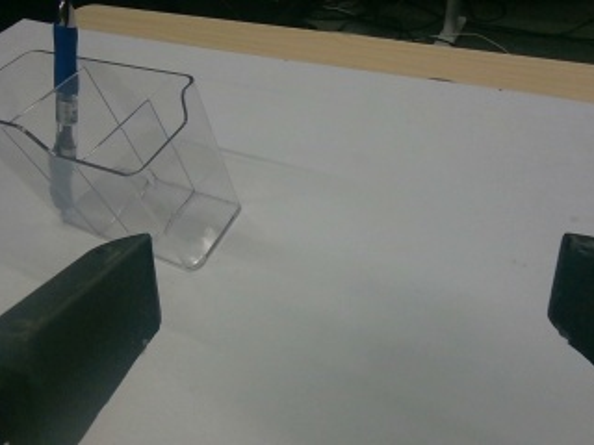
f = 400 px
Of the spot at pixel x=335, y=343 and the spot at pixel x=461, y=145, the more remote from the camera is the spot at pixel x=461, y=145.
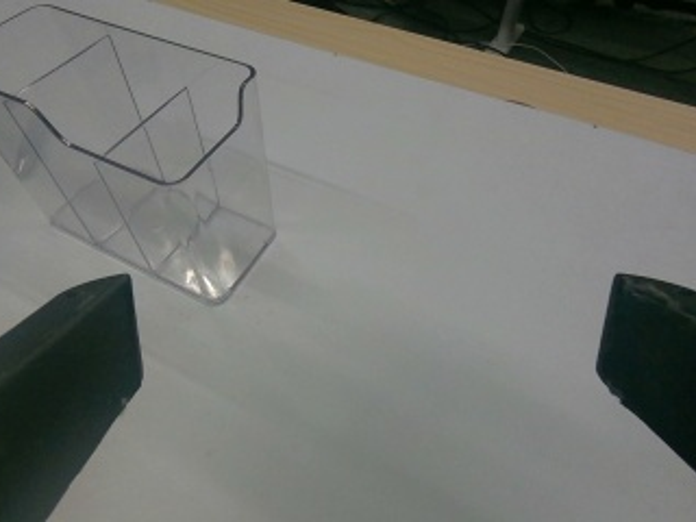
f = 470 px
Of the spot at pixel x=514, y=238 and the spot at pixel x=194, y=407, the more remote from the camera is the spot at pixel x=514, y=238.
